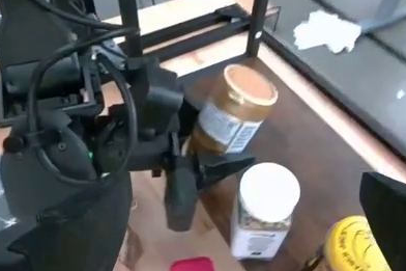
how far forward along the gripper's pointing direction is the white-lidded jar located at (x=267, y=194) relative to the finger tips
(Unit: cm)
12.6 cm

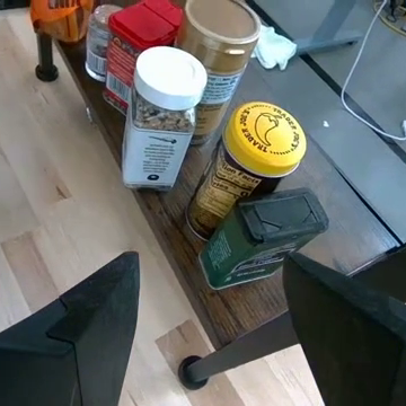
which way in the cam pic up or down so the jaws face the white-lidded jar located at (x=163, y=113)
up

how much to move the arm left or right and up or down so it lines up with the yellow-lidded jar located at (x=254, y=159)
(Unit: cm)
right: 3.2 cm, up: 0.7 cm

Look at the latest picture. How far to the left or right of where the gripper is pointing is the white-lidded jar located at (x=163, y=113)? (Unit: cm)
left: 2.0 cm

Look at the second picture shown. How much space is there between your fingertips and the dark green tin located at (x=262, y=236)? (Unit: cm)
10.4 cm

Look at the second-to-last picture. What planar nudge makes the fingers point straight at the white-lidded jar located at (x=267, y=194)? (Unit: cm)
right: 2.8 cm, down: 8.2 cm

